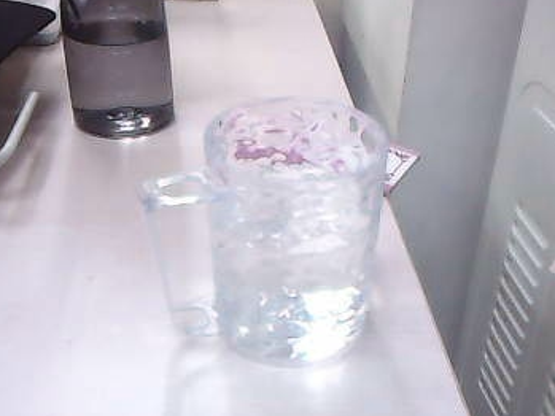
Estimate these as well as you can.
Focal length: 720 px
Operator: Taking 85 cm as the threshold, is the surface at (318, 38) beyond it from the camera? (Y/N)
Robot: N
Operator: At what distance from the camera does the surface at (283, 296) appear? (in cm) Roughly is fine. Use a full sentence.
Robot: The estimated depth of the surface at (283, 296) from the camera is 31 cm.
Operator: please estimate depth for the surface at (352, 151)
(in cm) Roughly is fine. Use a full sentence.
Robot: From the lens, the surface at (352, 151) is about 32 cm away.
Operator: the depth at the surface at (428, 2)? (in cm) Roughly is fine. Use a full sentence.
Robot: Relative to the camera, the surface at (428, 2) sits at a depth of 49 cm.
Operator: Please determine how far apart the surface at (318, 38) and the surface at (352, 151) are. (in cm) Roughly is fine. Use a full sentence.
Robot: Measured point to point, the surface at (318, 38) and the surface at (352, 151) are 39 cm apart.
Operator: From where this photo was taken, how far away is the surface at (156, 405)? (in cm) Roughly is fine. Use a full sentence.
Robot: In this image, the depth of the surface at (156, 405) is roughly 31 cm.
